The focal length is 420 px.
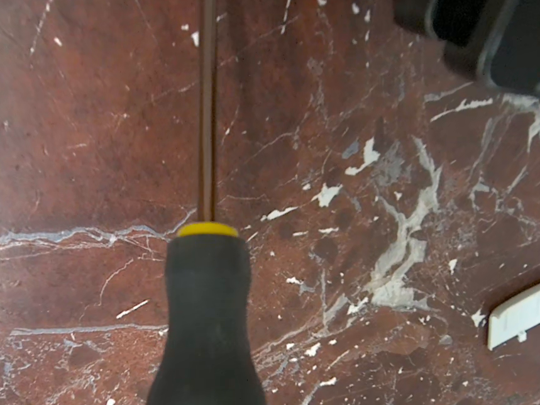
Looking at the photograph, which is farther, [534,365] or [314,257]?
[534,365]

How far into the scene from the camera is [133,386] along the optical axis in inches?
7.40

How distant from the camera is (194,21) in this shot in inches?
5.99

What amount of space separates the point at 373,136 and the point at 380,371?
0.14 metres

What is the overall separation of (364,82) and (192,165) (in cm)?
7.7

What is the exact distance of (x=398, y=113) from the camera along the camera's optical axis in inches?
7.88

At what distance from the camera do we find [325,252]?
20.9cm

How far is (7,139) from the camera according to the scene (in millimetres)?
136

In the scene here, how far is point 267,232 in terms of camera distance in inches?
7.54

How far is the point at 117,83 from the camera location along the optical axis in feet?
0.48

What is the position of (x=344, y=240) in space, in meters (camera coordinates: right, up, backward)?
(0.033, -0.018, -0.211)

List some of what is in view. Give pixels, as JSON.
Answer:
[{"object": "screwdriver", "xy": [209, 375]}]

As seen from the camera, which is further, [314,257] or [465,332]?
[465,332]

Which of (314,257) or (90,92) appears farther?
(314,257)

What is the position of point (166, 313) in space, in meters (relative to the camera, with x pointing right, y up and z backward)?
(-0.047, -0.047, -0.183)

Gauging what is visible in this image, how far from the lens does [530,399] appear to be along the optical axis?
336mm

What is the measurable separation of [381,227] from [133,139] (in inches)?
4.94

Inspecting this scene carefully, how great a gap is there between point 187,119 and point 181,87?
1.1 cm
